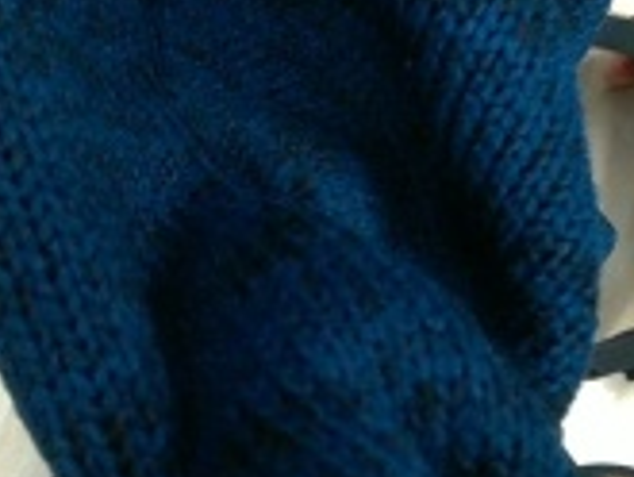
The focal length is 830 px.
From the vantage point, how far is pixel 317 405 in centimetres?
6.0

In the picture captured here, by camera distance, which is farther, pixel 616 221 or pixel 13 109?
pixel 616 221

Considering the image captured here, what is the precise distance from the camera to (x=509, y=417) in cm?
6.5

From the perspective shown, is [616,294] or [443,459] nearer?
[443,459]

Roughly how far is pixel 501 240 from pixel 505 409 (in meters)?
0.015

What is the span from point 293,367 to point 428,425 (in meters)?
0.011

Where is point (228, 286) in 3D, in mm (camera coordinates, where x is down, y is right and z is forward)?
(4, -7, 67)

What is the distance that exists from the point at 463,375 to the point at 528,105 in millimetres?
23

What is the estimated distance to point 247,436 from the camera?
61 millimetres

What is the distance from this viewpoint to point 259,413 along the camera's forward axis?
0.061 meters

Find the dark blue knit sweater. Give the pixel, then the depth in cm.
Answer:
(197, 232), 7.1 cm

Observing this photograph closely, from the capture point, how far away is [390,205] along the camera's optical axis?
75 millimetres

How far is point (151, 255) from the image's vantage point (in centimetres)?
6.9

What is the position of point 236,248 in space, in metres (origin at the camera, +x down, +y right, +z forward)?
(0.001, -0.007, 0.069)

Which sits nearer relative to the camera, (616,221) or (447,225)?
(447,225)

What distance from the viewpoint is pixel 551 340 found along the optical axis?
0.072 meters

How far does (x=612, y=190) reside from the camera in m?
0.319
